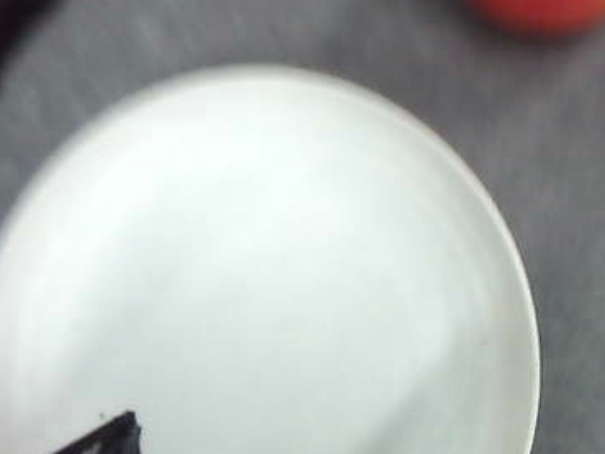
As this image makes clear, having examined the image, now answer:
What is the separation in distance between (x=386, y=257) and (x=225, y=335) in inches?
2.66

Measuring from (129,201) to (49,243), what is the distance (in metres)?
0.033

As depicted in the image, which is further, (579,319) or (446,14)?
(446,14)

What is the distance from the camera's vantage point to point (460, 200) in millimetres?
254

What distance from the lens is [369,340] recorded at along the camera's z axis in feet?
0.895

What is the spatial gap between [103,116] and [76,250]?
0.060 m

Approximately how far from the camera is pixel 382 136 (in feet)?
0.878

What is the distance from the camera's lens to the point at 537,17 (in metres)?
0.244

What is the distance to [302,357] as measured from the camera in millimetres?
280

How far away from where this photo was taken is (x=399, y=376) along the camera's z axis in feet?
0.876

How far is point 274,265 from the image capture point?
0.948ft

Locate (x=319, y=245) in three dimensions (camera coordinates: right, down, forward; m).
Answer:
(0.006, 0.007, 0.284)

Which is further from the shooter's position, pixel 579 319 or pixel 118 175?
pixel 118 175

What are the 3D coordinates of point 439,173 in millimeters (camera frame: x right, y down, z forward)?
(47, -19, 257)

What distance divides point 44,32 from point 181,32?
0.061 m

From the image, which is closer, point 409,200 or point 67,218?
point 409,200

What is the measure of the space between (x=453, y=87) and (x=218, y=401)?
0.480ft

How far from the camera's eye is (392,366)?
0.269m

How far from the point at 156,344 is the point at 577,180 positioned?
0.168m

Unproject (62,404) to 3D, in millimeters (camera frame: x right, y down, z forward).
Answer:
(-88, 67, 300)

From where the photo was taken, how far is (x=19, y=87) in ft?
1.124
